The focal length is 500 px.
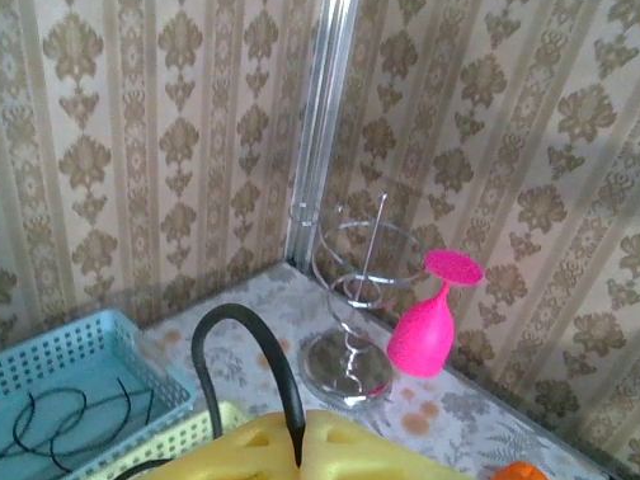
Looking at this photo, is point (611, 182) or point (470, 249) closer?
point (611, 182)

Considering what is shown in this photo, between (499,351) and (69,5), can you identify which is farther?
(499,351)

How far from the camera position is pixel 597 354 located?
2.354 ft

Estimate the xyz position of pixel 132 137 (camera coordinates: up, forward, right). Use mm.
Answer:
(134, 637, -245)

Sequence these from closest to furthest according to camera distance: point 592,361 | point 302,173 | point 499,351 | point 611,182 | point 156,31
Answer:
point 156,31 → point 611,182 → point 592,361 → point 499,351 → point 302,173

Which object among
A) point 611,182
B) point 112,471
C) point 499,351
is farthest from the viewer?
point 499,351

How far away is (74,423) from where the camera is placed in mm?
606

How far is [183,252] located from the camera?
0.81 metres

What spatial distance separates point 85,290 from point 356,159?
19.50 inches

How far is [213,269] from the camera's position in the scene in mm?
886

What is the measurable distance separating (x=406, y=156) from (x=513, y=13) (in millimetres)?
250

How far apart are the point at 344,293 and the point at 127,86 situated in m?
0.55

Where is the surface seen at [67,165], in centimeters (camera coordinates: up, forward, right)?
(9.0, 58.4, -30.6)

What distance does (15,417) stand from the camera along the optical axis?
0.60 metres

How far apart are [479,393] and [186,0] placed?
70.4 centimetres

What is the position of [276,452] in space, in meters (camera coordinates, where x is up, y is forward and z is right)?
(-0.033, 0.074, -0.007)

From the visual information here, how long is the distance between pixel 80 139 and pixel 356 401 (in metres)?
0.51

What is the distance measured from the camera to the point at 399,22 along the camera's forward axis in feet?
2.48

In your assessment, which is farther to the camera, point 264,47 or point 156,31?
point 264,47

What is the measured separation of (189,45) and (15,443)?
0.55 m

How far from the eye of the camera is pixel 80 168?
1.965ft

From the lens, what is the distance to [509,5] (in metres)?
0.65

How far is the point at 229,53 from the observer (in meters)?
0.69
